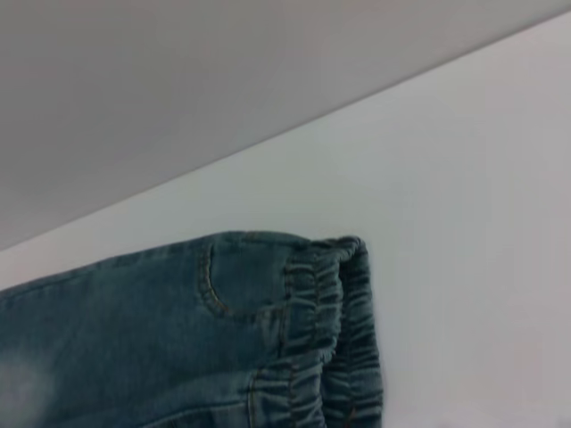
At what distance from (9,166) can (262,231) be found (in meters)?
0.251

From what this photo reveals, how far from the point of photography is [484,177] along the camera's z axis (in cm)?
37.3

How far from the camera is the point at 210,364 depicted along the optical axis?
0.368 m

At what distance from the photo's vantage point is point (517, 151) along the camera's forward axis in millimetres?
376

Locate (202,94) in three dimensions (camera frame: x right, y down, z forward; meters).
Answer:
(-0.074, -0.099, 0.447)

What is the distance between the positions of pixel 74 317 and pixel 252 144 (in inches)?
8.49

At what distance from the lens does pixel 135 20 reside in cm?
38.5

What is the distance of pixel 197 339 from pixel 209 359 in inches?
0.84

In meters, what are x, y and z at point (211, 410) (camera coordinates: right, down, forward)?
(-0.048, 0.116, 0.323)

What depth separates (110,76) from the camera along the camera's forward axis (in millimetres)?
422

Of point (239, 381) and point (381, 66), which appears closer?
point (239, 381)

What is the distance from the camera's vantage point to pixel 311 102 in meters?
0.474

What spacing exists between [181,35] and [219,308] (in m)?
0.202

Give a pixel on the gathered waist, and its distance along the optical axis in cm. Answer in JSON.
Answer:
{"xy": [329, 331], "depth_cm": 33.3}

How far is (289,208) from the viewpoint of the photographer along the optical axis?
434 millimetres

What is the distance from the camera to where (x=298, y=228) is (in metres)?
0.416

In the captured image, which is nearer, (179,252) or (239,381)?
(239,381)

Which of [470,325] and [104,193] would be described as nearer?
[470,325]
